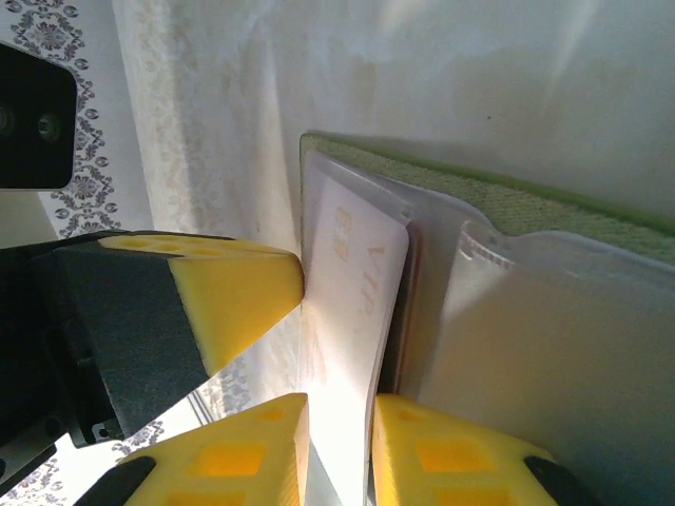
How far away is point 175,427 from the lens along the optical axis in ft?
2.011

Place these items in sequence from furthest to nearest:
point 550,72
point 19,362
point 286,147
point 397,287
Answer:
point 286,147 > point 19,362 > point 397,287 > point 550,72

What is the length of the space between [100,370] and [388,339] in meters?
0.083

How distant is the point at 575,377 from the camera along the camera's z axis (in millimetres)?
67

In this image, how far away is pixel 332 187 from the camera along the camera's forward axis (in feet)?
0.359

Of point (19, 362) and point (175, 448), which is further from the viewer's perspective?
point (19, 362)

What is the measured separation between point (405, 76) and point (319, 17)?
41mm

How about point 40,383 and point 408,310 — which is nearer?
point 408,310

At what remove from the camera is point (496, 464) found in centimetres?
6.2

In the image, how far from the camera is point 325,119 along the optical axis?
120mm

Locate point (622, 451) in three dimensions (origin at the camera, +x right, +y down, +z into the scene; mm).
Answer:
(43, 29, 62)

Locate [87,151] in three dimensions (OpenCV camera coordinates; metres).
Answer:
(-0.318, -0.135, 0.522)

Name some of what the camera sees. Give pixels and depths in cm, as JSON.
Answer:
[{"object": "card holder", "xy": [527, 201], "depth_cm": 6.7}]

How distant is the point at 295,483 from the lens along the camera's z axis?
0.230 feet

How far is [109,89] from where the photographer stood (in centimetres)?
52.3

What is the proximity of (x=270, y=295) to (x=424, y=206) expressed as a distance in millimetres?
61

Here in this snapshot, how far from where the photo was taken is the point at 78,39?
50.3 centimetres
